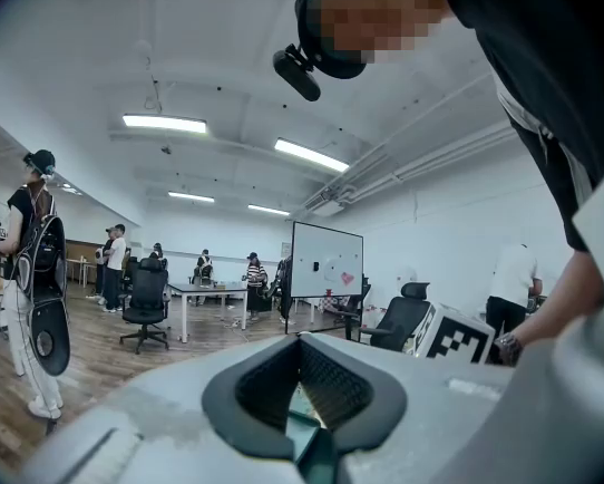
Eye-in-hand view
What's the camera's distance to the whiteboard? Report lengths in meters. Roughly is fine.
It's 2.1m away.
